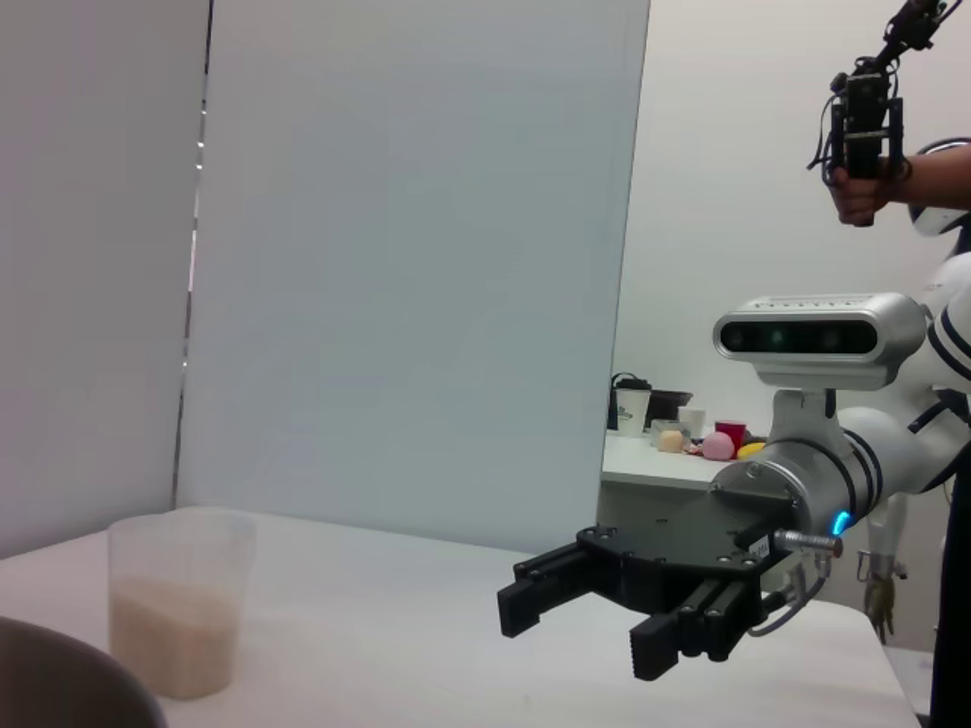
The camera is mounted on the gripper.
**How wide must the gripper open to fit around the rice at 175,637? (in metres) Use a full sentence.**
The real-world width of the rice at 175,637 is close to 0.060 metres.

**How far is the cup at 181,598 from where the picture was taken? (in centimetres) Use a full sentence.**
The cup at 181,598 has a depth from the camera of 45.8 centimetres.

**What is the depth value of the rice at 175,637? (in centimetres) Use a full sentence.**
The depth of the rice at 175,637 is 45.7 centimetres.

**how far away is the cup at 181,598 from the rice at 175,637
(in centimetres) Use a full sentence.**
The rice at 175,637 and the cup at 181,598 sit about 1.9 centimetres from each other.

